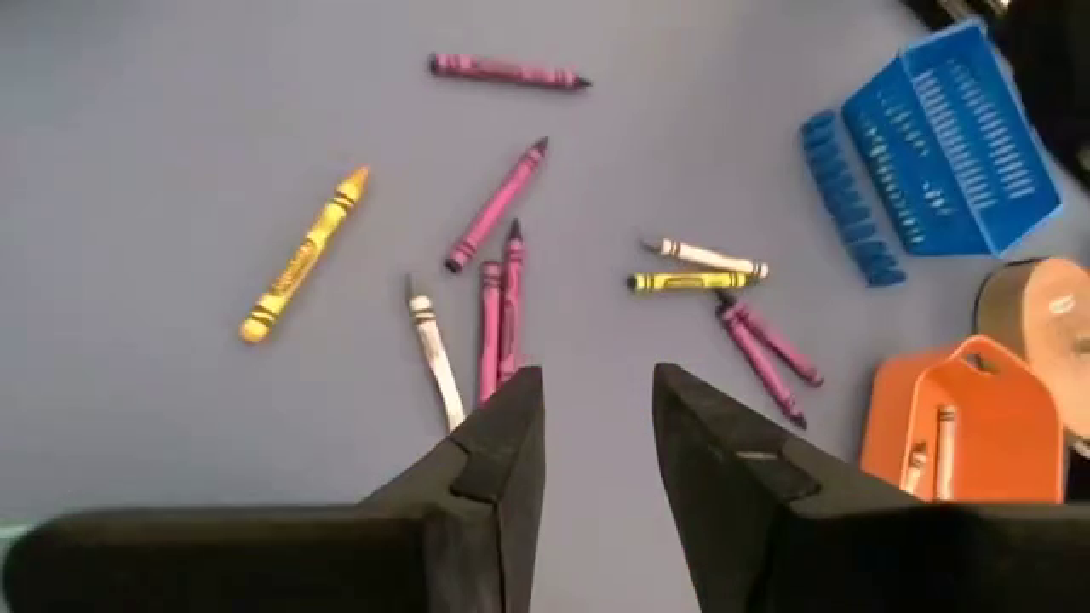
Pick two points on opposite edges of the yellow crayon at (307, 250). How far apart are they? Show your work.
Real size ≈ 9.1 cm
Edges: (247, 339), (366, 167)
Apparent size = √((366 - 247)² + (339 - 167)²) = 209 px
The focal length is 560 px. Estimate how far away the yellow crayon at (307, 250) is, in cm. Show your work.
Distance from the camera = focal length × real size / apparent size = 560 × 9.1 / 209 = 24.4 cm
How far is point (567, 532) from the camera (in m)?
0.269
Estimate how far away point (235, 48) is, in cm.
24.7
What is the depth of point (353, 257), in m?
0.252
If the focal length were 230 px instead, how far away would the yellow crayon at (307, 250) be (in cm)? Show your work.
Distance from the camera = focal length × real size / apparent size = 230 × 9.1 / 209 = 10.0 cm
